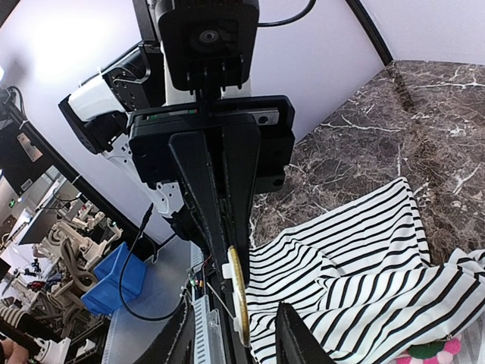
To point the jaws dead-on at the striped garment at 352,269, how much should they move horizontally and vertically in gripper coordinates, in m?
Aligning the claw with the striped garment at 352,269 in the gripper's frame takes 0.159 m to the right and 0.156 m down.

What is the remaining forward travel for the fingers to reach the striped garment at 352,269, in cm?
Close to 17.3 cm.

